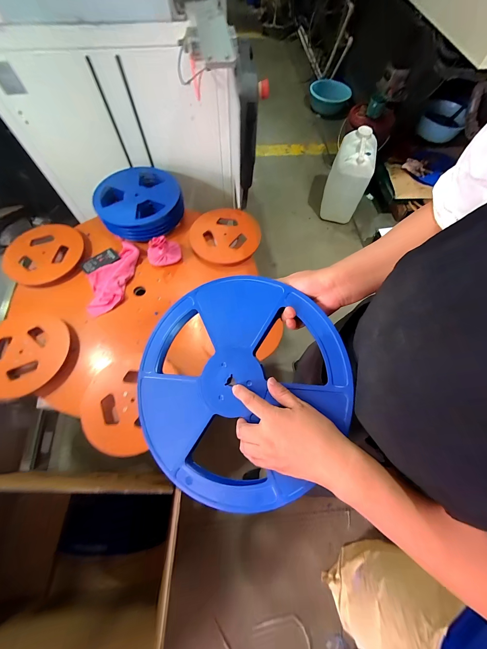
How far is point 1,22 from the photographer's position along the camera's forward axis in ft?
2.189

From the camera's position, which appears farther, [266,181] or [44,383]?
[266,181]

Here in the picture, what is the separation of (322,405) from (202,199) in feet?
4.136

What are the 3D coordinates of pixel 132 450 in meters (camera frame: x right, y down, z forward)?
(-0.289, 0.329, 0.649)

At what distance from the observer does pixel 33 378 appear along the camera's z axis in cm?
72.6

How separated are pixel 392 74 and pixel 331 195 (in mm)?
671

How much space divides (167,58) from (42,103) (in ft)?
1.498

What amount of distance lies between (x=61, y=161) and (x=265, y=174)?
1194 mm

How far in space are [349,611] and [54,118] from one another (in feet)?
6.499

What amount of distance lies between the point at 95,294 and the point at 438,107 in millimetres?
2249

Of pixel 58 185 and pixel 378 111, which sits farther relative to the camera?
pixel 378 111

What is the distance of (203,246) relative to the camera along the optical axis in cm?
93.7

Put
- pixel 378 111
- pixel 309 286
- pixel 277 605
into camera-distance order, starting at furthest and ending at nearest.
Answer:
pixel 378 111, pixel 277 605, pixel 309 286

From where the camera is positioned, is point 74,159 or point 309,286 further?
point 74,159

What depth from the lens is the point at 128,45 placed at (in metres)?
0.724

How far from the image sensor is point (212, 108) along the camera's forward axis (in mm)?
909

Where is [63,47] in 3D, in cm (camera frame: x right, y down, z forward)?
(-51.2, -79.1, 71.1)

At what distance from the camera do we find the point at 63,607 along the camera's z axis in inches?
29.90

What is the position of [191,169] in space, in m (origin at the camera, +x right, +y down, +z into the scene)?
(-0.230, -0.689, 1.111)

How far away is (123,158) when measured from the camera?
1.072 metres

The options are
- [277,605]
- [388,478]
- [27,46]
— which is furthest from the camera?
[277,605]

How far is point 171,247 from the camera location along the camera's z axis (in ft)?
3.009

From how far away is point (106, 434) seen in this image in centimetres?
65.5
